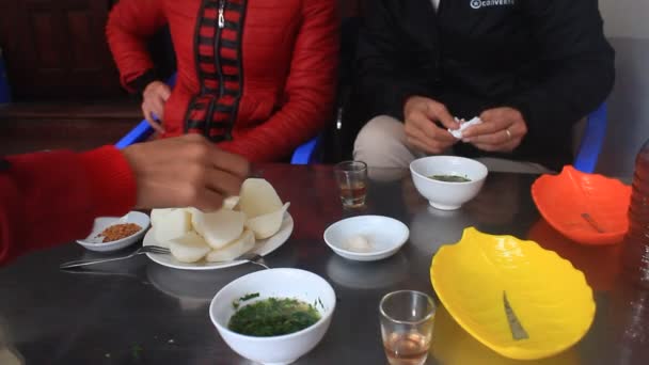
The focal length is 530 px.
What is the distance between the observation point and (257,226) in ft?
3.23

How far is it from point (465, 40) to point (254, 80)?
67 cm

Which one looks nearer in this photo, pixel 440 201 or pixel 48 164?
pixel 48 164

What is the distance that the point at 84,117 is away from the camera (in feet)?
11.3

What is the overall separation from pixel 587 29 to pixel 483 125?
0.49 m

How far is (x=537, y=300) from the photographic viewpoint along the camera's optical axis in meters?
0.82

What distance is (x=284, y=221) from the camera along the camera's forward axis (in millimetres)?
1042

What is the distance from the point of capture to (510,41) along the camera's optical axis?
1603mm

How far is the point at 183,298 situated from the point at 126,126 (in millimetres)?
2827

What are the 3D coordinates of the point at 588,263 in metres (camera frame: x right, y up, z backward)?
(0.46, -0.14, -0.93)

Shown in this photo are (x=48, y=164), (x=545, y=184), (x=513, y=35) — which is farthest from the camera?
(x=513, y=35)

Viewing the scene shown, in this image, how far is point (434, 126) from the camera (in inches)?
54.0

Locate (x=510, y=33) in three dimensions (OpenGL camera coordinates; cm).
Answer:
(56, 45, -160)

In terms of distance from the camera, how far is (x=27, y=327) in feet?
2.67

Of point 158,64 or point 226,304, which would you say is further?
point 158,64

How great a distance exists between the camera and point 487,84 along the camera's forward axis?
1.62 m

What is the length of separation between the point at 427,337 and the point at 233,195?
0.38 m

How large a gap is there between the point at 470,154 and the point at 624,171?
2.73 ft

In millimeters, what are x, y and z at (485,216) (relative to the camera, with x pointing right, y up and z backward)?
(332, -69, -1094)

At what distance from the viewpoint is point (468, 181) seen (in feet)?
3.55

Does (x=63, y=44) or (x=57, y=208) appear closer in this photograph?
(x=57, y=208)

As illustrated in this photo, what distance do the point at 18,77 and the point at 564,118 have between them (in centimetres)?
355

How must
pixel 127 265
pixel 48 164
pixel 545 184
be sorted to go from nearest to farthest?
pixel 48 164 → pixel 127 265 → pixel 545 184
